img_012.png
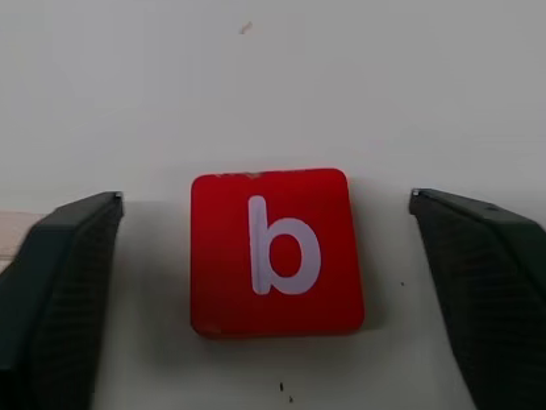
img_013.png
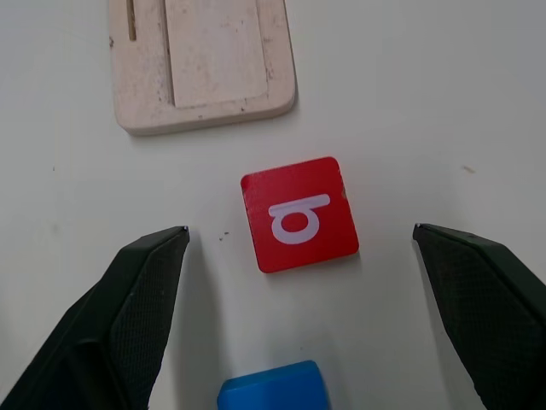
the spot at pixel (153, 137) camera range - 127 millimetres
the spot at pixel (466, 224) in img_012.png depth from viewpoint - 87 millimetres
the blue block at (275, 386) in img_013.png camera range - 104 millimetres
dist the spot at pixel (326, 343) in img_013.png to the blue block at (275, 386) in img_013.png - 24 millimetres
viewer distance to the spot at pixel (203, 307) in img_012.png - 103 millimetres
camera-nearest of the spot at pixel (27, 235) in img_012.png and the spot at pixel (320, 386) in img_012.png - the spot at pixel (27, 235) in img_012.png
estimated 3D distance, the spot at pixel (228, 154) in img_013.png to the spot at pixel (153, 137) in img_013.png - 29 millimetres
